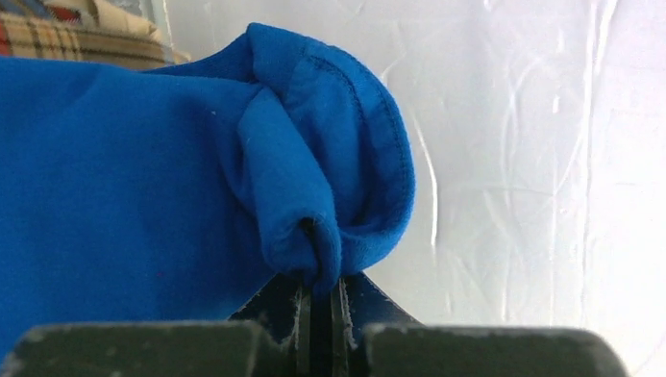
Operator: Please identify which of the plaid cloth located at 18,30 and the surface at 322,308 is nearest the camera.
Robot: The surface at 322,308
Operator: What distance is the blue T-shirt located at 67,208 from the camera at?
Robot: 12.9 centimeters
Operator: Camera distance of the surface at 604,376?
Robot: 3.1 centimeters
Operator: Which is farther from the spot the photo was taken from, the surface at 638,359 or the surface at 88,207?
Robot: The surface at 638,359
